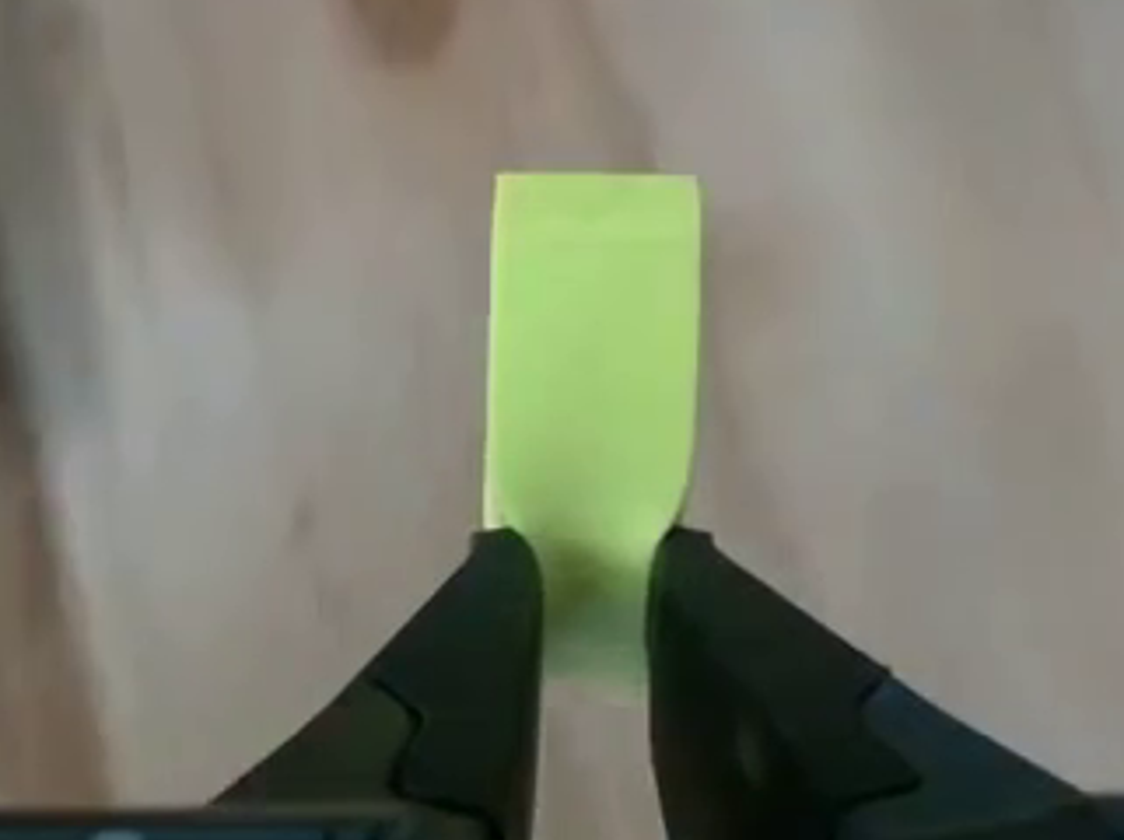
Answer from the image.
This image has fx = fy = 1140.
Planning a pinch grasp: is the yellow eraser at pixel [593, 369] narrower than the 3.4 cm finger gap? Write 1 for yes and 0 for no.
Answer:
1
Depth estimate for the yellow eraser at pixel [593, 369], please. Give it in cm.
Answer:
Approximately 10.3 cm.
Sanity check: how long is the yellow eraser at pixel [593, 369] really? Give it in cm.
Answer:
4.2 cm.
